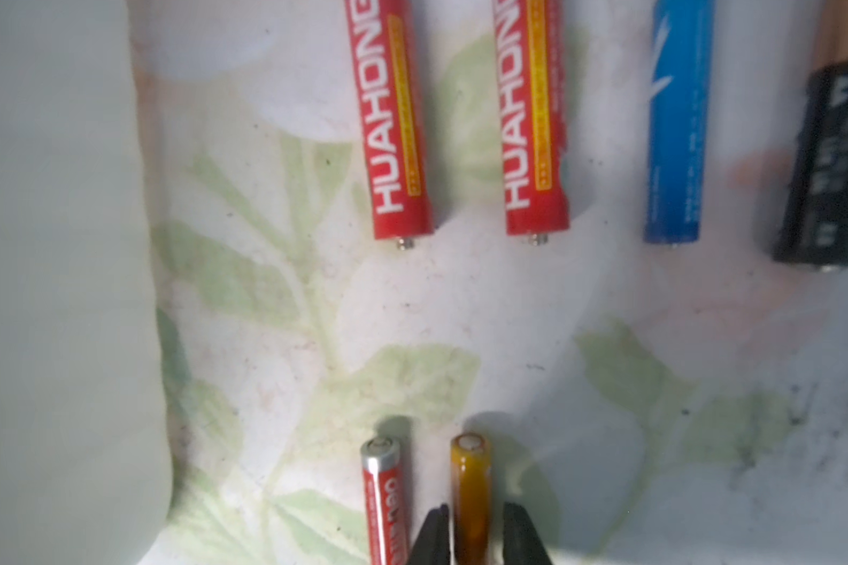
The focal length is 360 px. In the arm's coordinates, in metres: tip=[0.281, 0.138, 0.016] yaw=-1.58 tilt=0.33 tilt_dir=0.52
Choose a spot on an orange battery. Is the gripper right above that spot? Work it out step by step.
Orange battery: pixel (471, 448)
Where the gripper would land: (466, 518)
Offset right in the image ≈ 0.002 m
Offset up in the image ≈ 0.020 m
Image right, in the arm's axes = (cos(yaw), sin(yaw)) = (cos(-1.58), sin(-1.58)) = (-0.009, -1.000)
Image up, in the arm's axes = (-sin(yaw), cos(yaw)) = (1.000, -0.009)
Move = offset right × image right + offset up × image up = 0.002 × (-0.009, -1.000) + 0.020 × (1.000, -0.009) = (0.020, -0.002) m
Target = tip + move = (0.281, 0.138) + (0.020, -0.002) = (0.301, 0.136) m
Length of the move = √(0.020² + (-0.002)²) = 0.02010 m
Lined up (within 0.02 m)? 0.02010 ≥ 0.02, so no
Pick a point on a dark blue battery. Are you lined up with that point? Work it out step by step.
Dark blue battery: pixel (685, 7)
Where the gripper would land: (466, 518)
Offset right in the image ≈ 0.040 m
Offset up in the image ≈ 0.104 m
Image right, in the arm's axes = (cos(yaw), sin(yaw)) = (cos(-1.58), sin(-1.58)) = (-0.009, -1.000)
Image up, in the arm's axes = (-sin(yaw), cos(yaw)) = (1.000, -0.009)
Move = offset right × image right + offset up × image up = 0.040 × (-0.009, -1.000) + 0.104 × (1.000, -0.009) = (0.104, -0.041) m
Target = tip + move = (0.281, 0.138) + (0.104, -0.041) = (0.385, 0.097) m
Length of the move = √(0.104² + (-0.041)²) = 0.112 m
Lined up (within 0.02 m)? 0.112 ≥ 0.02, so no
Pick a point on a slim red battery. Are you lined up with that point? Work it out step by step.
Slim red battery: pixel (382, 453)
Where the gripper would land: (466, 518)
Offset right in the image ≈ -0.020 m
Offset up in the image ≈ 0.017 m
Image right, in the arm's axes = (cos(yaw), sin(yaw)) = (cos(-1.58), sin(-1.58)) = (-0.009, -1.000)
Image up, in the arm's axes = (-sin(yaw), cos(yaw)) = (1.000, -0.009)
Move = offset right × image right + offset up × image up = -0.020 × (-0.009, -1.000) + 0.017 × (1.000, -0.009) = (0.017, 0.020) m
Target = tip + move = (0.281, 0.138) + (0.017, 0.020) = (0.298, 0.158) m
Length of the move = √(0.017² + 0.020²) = 0.026 m
Lined up (within 0.02 m)? 0.026 ≥ 0.02, so no
